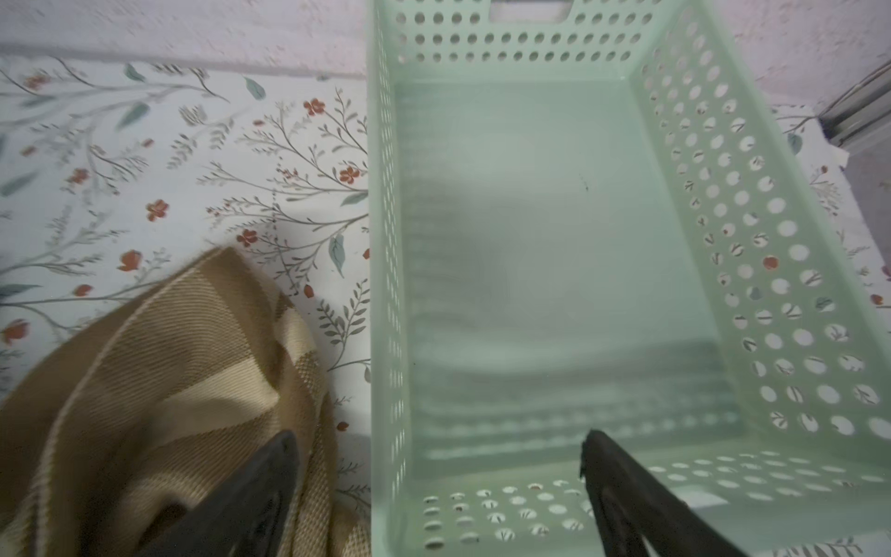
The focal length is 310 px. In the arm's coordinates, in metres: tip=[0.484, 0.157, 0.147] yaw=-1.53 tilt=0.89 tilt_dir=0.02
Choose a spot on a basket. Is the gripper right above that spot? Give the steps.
Basket: pixel (614, 279)
Spot straight below the gripper: (438, 437)
Offset right in the image ~ 0.135 m
Offset up in the image ~ 0.105 m
Image right, in the arm's axes = (cos(yaw), sin(yaw)) = (cos(-1.53), sin(-1.53)) = (0.041, -0.999)
Image up, in the arm's axes = (-sin(yaw), cos(yaw)) = (0.999, 0.041)
Move = offset right * image right + offset up * image up = 0.135 * (0.041, -0.999) + 0.105 * (0.999, 0.041) = (0.110, -0.131) m
Goal = tip + move = (0.484, 0.157) + (0.110, -0.131) = (0.594, 0.026) m
Distance to move = sqrt(0.110**2 + (-0.131)**2) = 0.171 m
Lined up (within 0.02 m)? 0.171 >= 0.02, so no
